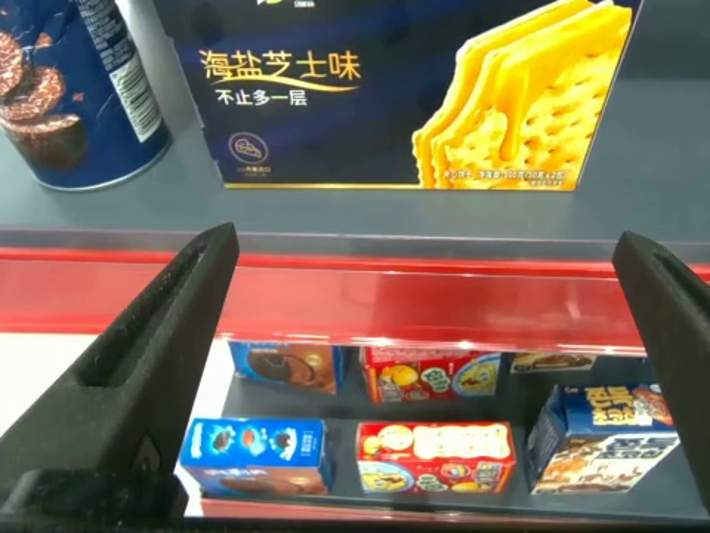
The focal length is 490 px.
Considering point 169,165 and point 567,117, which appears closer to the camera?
point 567,117

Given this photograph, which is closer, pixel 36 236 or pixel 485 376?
pixel 36 236

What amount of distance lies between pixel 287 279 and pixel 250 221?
31 millimetres

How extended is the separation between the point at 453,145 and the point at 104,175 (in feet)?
0.508

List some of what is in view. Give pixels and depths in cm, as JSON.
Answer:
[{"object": "blue chip can", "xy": [62, 89], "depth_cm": 19.6}]

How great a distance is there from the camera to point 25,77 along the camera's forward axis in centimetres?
19.0

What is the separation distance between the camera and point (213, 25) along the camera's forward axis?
166mm

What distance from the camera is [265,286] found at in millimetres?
202

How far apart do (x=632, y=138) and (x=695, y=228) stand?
61 millimetres

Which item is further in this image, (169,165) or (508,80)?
(169,165)

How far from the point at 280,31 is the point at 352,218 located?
75mm

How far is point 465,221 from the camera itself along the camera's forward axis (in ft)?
0.660

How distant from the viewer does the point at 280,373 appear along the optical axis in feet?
1.878

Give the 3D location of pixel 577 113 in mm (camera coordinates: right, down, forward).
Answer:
(85, -58, 178)

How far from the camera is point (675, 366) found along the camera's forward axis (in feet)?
0.307

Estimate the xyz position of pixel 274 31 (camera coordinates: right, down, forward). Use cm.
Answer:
(-2.7, -7.9, 16.6)

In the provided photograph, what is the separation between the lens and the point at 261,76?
0.179m

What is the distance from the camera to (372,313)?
200mm
